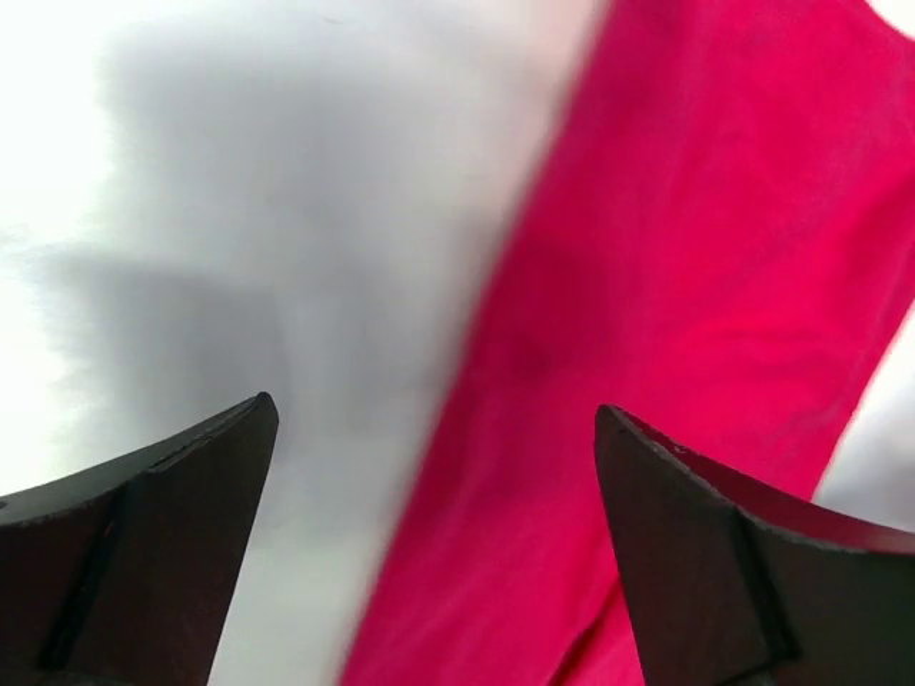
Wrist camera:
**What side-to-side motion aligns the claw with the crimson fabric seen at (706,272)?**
102 millimeters to the right

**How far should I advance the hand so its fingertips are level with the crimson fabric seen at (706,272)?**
approximately 78 millimeters

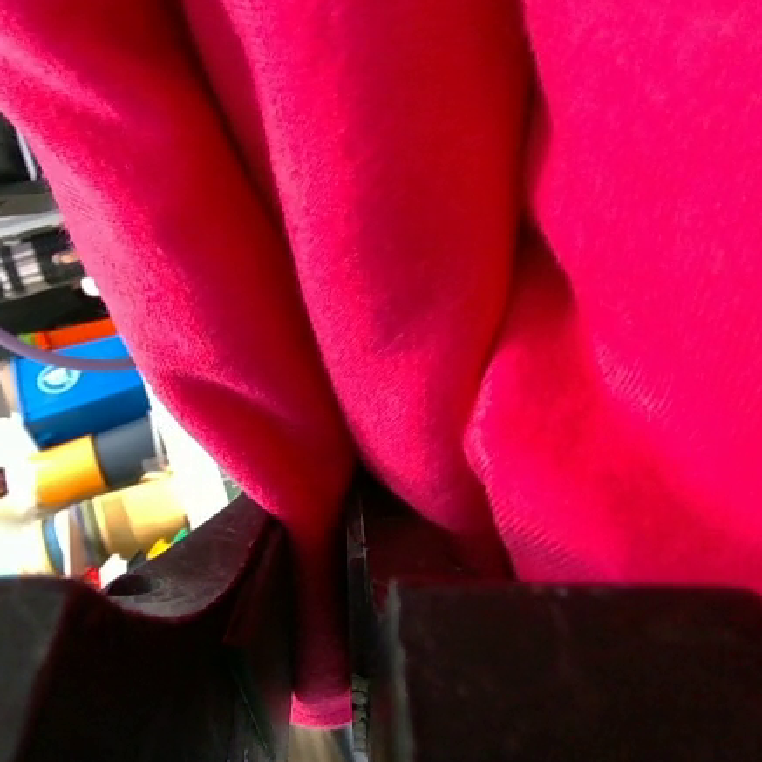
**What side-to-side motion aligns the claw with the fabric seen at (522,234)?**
25 millimeters to the right

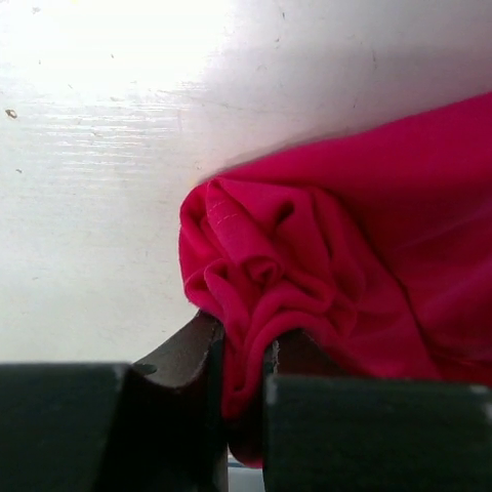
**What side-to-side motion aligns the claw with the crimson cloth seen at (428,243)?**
60 millimeters to the right

